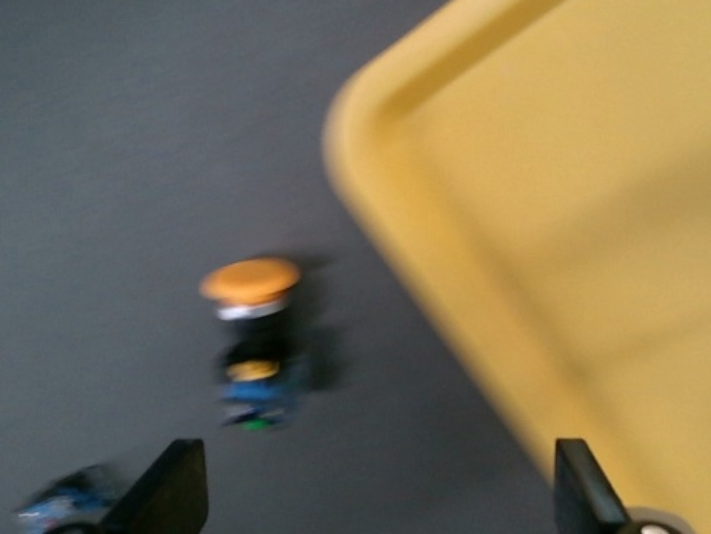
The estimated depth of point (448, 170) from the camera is 26 cm.
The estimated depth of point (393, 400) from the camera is 32 cm.
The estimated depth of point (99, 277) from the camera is 33 cm.
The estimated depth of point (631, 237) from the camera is 26 cm.
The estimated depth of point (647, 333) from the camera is 27 cm.
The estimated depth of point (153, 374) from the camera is 34 cm.
